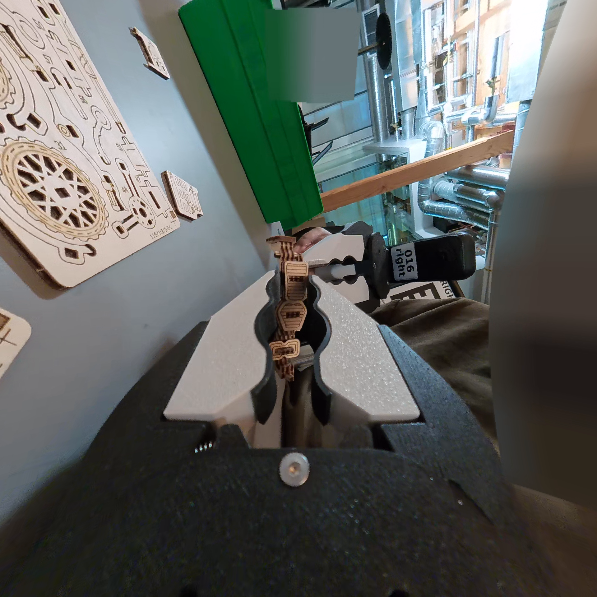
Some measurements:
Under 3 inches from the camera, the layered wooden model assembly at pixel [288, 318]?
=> No.
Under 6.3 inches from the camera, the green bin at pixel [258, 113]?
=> No.
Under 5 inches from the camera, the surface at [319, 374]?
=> Yes.
